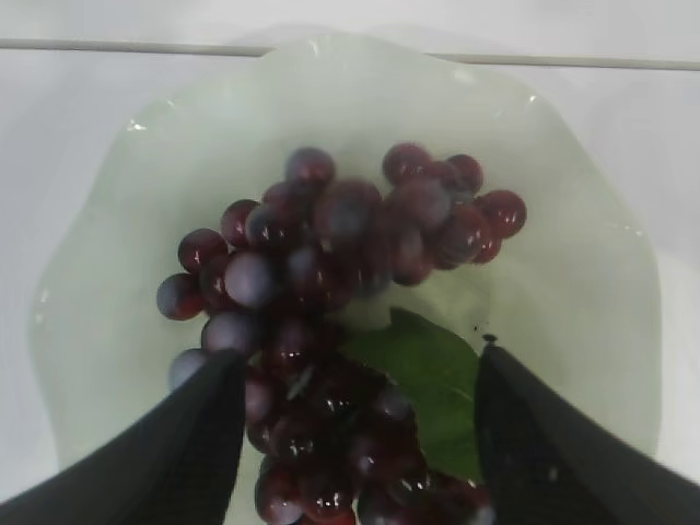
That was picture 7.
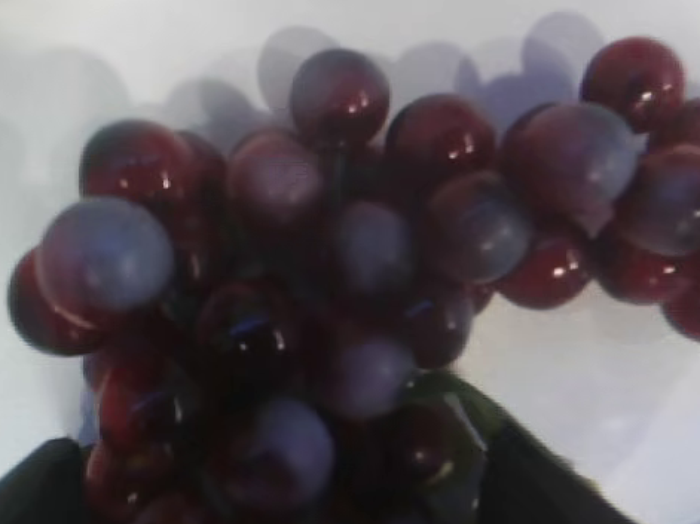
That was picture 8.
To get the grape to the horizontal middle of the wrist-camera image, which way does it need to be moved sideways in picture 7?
right

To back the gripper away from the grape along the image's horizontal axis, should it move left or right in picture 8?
left

